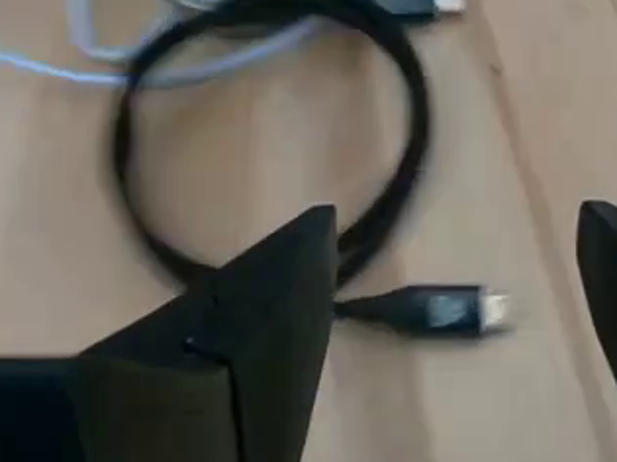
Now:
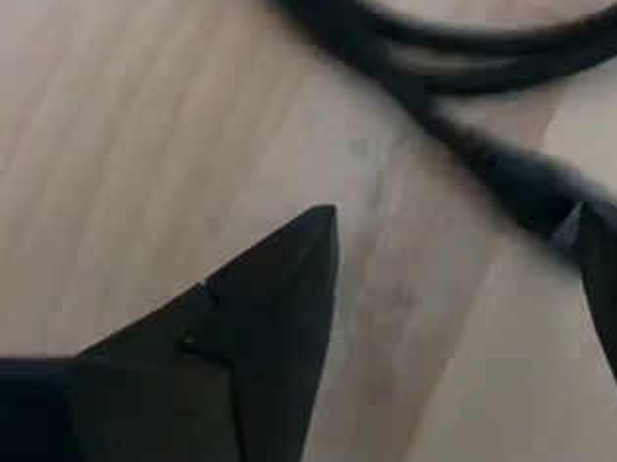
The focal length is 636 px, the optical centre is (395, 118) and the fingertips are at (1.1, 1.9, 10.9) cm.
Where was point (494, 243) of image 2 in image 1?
[409, 355]
